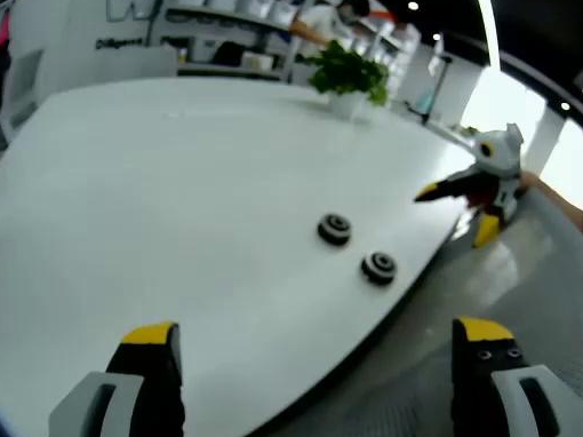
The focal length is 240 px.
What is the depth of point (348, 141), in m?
0.604
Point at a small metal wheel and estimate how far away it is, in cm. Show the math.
Position in the image: (335, 230)
Endpoints: (319, 222), (349, 236)
Apparent span = √((349 − 319)² + (236 − 222)²) = 33 px
True span ≈ 3.9 cm
Depth = focal length × true span / apparent span = 240 × 3.9 / 33 = 28.4 cm
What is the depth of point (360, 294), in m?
0.232
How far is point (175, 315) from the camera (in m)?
0.161
